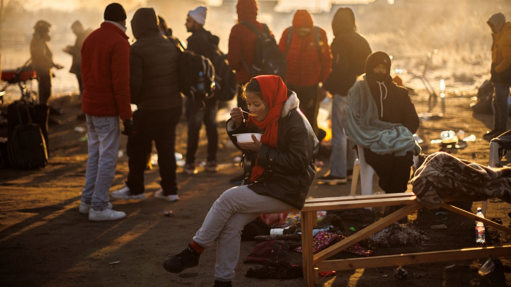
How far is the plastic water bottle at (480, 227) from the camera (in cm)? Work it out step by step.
Endpoints: (479, 207), (480, 243)
Physical size ≈ 32.5 cm
Apparent size = sqrt((480 - 479)^2 + (243 - 207)^2) = 36 px
Focal length ≈ 490 px
Distance = focal length * physical size / apparent size = 490 * 32.5 / 36 = 442.4 cm
